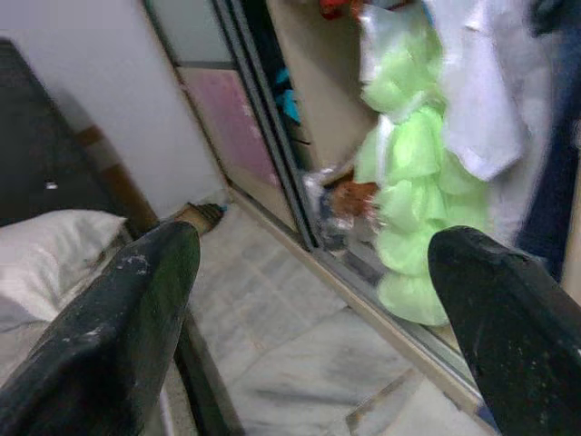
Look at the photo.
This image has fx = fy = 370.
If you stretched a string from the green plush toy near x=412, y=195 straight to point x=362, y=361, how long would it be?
0.449 meters

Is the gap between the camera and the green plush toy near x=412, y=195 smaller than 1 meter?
yes

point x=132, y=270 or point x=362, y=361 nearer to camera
point x=132, y=270

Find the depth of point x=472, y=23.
0.432 meters

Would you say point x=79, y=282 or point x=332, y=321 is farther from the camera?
point x=332, y=321

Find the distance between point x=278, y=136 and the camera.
0.971 meters

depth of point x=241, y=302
1.148 meters

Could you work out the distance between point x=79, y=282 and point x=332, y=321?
0.632 meters

